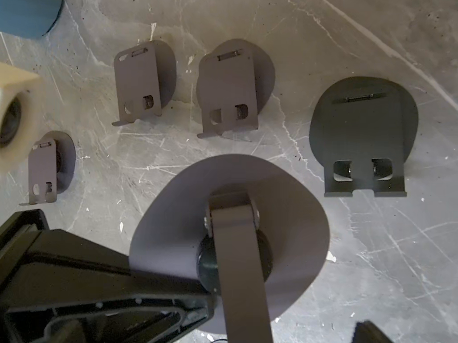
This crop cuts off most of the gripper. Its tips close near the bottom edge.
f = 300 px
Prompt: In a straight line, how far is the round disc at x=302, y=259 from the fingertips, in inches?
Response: That's about 2.0 inches.

